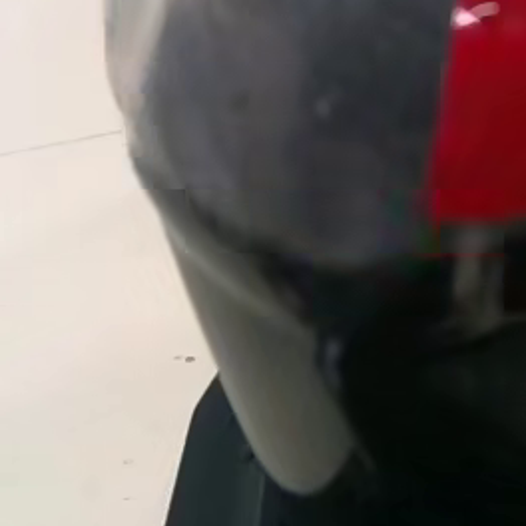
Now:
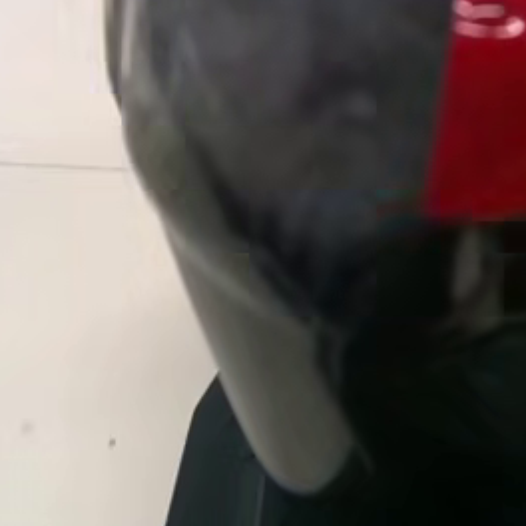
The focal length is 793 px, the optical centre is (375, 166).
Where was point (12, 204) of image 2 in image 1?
out of view
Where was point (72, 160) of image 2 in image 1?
out of view
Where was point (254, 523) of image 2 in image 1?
on the gripper
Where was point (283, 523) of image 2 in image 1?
on the gripper
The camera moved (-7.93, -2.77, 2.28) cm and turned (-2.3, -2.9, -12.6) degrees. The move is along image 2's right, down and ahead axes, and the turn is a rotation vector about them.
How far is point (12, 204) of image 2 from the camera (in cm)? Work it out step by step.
In image 1: out of view, so can't triangulate
Depth by eye: about 19.8 cm
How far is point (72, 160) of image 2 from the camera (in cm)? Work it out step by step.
In image 1: out of view, so can't triangulate
Depth by eye: about 21.2 cm
